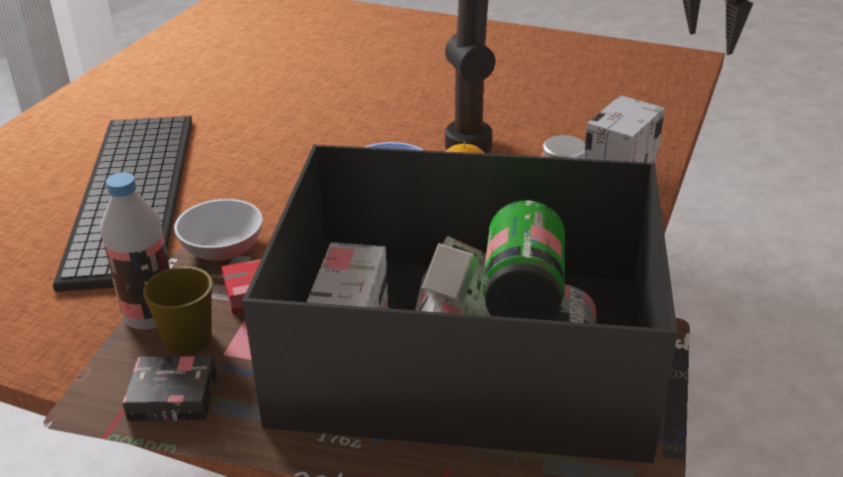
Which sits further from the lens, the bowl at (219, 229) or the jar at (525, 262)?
bowl

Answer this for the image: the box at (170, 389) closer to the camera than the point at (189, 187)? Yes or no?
Yes

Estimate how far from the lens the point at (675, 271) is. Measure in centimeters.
242.4

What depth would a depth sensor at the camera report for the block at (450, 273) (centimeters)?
100.8

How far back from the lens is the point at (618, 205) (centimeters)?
112.3

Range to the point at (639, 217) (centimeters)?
112.9

